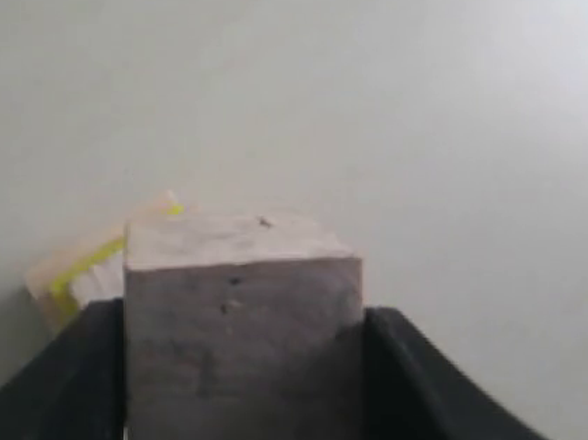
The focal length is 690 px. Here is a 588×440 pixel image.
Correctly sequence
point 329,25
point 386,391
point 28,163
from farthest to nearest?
point 329,25, point 28,163, point 386,391

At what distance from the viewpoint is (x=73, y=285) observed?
0.219 metres

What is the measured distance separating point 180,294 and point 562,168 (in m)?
0.461

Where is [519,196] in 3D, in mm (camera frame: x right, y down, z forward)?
(158, -17, 500)

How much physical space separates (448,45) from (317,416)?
0.430 m

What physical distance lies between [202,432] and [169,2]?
1.235ft

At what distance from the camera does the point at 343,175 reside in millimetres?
459

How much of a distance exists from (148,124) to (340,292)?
332 mm

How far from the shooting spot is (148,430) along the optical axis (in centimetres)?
10.8

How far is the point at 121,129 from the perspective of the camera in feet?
1.361

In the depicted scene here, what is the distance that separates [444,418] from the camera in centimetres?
8.6

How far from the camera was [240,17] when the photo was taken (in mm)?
451

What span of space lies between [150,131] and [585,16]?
35.0 centimetres

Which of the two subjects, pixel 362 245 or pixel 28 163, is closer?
pixel 28 163

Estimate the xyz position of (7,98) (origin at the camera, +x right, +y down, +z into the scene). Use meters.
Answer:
(-0.169, -0.072, 0.395)

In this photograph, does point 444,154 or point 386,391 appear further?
point 444,154

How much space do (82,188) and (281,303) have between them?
31.9 cm

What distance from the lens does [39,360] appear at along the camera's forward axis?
0.303 ft

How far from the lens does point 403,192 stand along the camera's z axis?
18.56 inches

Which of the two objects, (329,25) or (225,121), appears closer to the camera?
(225,121)

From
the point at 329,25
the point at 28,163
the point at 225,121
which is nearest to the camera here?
the point at 28,163

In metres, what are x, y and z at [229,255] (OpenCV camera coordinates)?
(-0.011, 0.006, 0.113)

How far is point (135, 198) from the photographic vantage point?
0.412 metres
